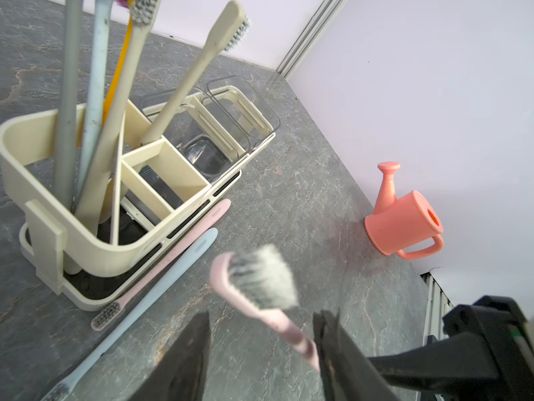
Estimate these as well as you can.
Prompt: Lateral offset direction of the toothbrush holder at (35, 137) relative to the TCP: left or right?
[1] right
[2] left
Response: 2

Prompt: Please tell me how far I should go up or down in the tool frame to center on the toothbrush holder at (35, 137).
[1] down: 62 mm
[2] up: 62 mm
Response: 2

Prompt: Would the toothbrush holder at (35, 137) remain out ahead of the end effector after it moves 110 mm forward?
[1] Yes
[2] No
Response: 2

